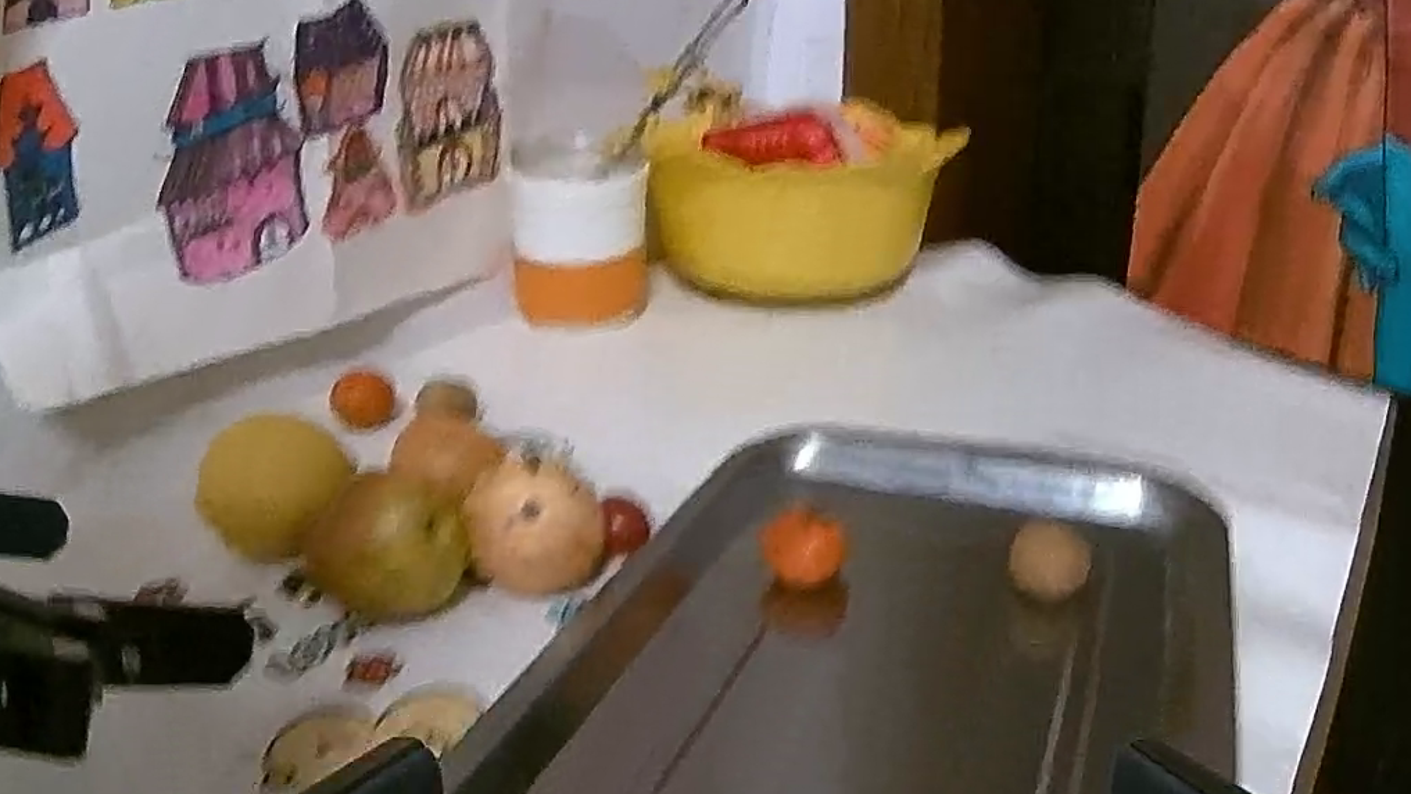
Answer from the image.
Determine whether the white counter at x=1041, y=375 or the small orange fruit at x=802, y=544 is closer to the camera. Pretty sure it's the small orange fruit.
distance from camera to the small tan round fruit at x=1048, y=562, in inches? The small tan round fruit at x=1048, y=562 sits about 13.7 in away.
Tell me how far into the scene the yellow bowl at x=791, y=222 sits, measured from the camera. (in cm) Maybe 58.3 cm.
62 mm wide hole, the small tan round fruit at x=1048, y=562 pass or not yes
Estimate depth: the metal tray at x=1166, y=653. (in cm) Close to 32.5 cm.
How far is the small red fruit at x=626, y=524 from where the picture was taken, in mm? Its depth is about 378 mm.
